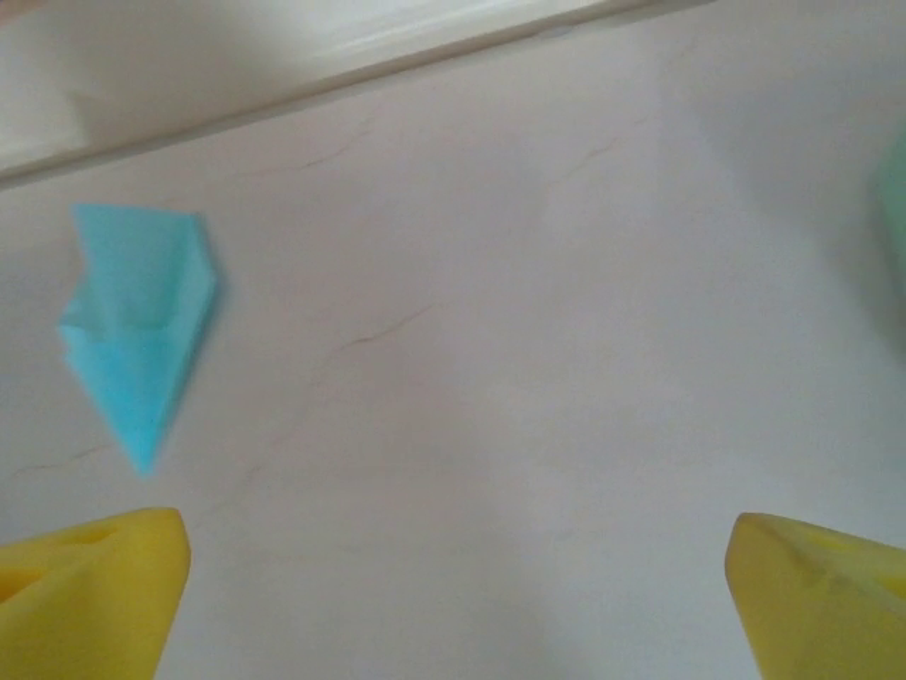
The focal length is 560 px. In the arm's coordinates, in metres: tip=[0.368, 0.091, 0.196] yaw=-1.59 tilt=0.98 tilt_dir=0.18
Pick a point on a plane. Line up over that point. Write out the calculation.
Plane: pixel (136, 320)
Going straight down, the gripper lands at: (569, 599)
Error right in the picture ~ -0.289 m
Error up in the picture ~ 0.180 m
Picture right, in the arm's axes = (cos(yaw), sin(yaw)) = (cos(-1.59), sin(-1.59)) = (-0.019, -1.000)
Picture up, in the arm's axes = (-sin(yaw), cos(yaw)) = (1.000, -0.019)
Move = error right * picture right + error up * picture up = -0.289 * (-0.019, -1.000) + 0.180 * (1.000, -0.019) = (0.185, 0.286) m
Target = tip + move = (0.368, 0.091) + (0.185, 0.286) = (0.553, 0.377) m
Length of the move = sqrt(0.185**2 + 0.286**2) = 0.341 m
Lined up already (within 0.02 m)? 0.341 >= 0.02, so no
